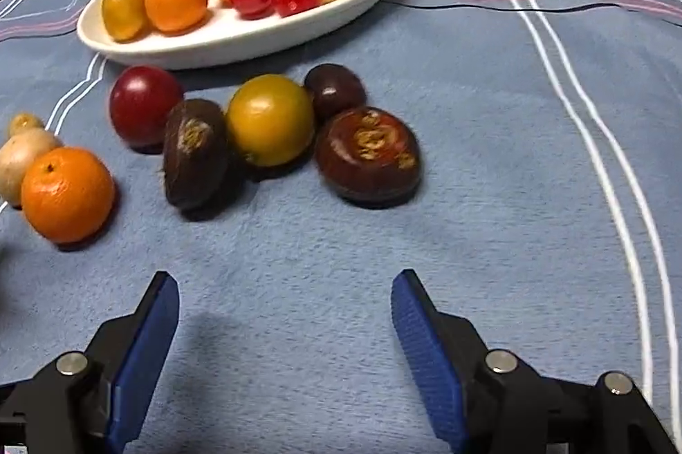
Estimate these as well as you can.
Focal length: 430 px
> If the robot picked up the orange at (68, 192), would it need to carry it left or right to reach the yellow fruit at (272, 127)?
Right
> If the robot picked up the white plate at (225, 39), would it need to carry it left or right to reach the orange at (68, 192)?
Left
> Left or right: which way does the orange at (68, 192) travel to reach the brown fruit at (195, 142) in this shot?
Right
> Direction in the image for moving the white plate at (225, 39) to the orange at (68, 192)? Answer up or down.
Down
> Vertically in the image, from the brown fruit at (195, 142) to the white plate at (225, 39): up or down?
Up
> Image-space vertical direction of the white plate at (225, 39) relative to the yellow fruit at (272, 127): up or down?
Up
